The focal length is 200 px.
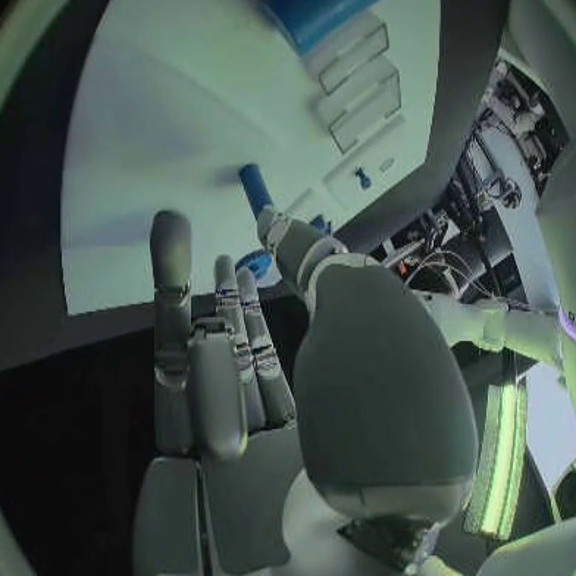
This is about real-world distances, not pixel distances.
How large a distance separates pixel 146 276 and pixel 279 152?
0.576 feet

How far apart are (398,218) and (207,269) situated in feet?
1.755

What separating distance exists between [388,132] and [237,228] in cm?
19.9

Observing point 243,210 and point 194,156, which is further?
point 243,210

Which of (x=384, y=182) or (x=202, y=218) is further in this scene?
(x=384, y=182)

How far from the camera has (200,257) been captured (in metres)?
0.230

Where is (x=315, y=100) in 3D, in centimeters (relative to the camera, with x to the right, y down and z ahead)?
(1.9, -12.0, 13.2)

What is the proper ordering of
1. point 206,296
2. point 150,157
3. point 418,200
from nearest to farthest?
point 150,157, point 206,296, point 418,200

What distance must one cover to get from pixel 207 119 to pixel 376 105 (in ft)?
0.433

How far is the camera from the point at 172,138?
0.104 metres

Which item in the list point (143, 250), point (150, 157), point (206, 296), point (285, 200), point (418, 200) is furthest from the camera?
point (418, 200)

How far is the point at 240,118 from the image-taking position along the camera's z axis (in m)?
0.119

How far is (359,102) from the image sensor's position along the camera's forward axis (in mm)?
126

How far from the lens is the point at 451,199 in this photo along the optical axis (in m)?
0.531

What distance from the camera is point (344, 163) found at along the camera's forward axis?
21.1 centimetres

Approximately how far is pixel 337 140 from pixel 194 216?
5.44 inches

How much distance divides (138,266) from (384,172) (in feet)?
1.099

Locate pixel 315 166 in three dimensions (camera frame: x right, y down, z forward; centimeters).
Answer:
(2.8, -10.5, 19.9)

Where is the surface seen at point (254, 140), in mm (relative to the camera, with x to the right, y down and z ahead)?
(-27, -93, 140)

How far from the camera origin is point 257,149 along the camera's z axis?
14.9 cm

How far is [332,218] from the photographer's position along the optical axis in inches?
12.55

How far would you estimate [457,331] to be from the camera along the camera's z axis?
37.2 centimetres
